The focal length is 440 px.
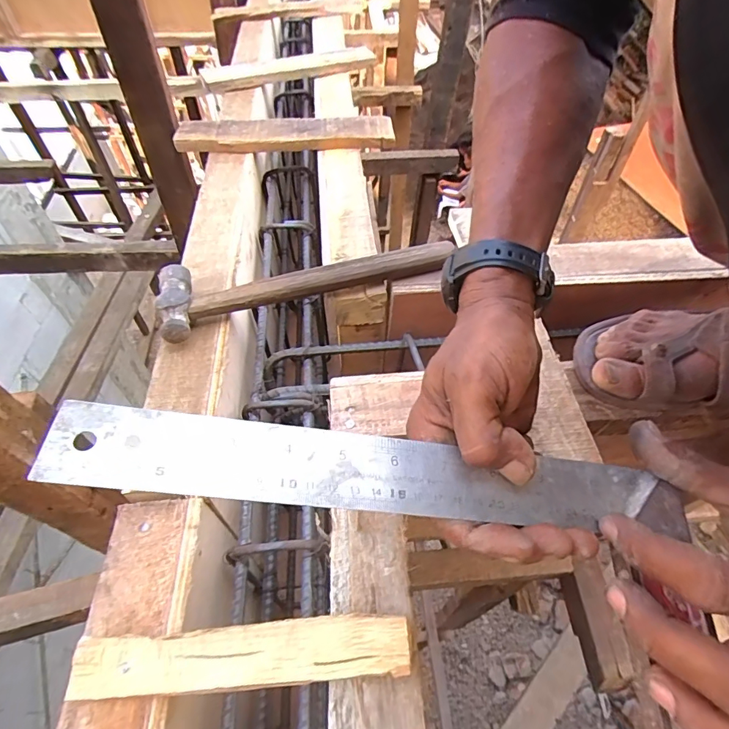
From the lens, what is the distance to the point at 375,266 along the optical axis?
472mm

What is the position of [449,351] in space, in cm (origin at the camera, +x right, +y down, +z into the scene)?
(4.4, -0.7, 22.7)

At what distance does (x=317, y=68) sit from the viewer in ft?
2.682

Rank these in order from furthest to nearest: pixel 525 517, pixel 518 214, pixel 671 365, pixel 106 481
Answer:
1. pixel 671 365
2. pixel 518 214
3. pixel 525 517
4. pixel 106 481

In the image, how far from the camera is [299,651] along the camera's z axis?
0.270 metres

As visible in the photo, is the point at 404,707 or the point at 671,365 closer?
the point at 404,707

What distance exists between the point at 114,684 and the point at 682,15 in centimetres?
42.5

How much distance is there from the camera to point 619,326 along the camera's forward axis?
0.418 metres

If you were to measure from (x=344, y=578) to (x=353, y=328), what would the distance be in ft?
0.923

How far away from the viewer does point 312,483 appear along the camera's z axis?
0.642ft

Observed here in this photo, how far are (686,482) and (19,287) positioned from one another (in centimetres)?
283.5

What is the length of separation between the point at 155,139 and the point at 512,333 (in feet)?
2.794

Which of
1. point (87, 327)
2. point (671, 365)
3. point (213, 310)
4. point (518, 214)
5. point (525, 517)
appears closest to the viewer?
point (525, 517)

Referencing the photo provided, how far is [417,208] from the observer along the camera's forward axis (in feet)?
5.043

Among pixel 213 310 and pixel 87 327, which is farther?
pixel 87 327

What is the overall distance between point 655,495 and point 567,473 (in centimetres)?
4.8

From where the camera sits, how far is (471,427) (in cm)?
20.2

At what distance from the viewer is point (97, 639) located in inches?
10.88

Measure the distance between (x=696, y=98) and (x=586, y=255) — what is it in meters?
0.367

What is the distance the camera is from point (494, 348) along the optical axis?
0.211 metres

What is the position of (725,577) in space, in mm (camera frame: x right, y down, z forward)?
(137, 81, 167)

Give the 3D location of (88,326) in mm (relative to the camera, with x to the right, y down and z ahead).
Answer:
(-1332, -182, 2127)

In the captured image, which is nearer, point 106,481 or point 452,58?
point 106,481
